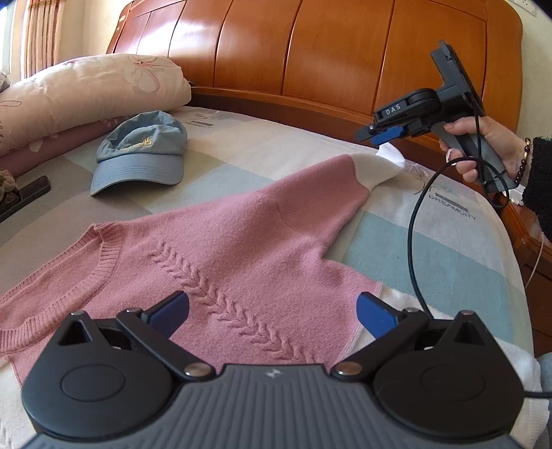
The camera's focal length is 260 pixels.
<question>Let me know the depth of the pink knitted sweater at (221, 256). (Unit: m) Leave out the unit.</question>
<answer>0.232</answer>
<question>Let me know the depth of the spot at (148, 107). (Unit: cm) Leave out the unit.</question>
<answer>57.5</answer>
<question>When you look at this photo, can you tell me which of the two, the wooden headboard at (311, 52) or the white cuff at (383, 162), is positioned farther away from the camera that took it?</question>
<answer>wooden headboard</answer>
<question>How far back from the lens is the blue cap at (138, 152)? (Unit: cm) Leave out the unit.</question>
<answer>34.3</answer>
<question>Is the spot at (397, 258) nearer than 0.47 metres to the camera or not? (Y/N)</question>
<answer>Y</answer>
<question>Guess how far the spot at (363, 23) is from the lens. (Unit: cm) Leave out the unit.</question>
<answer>45.7</answer>
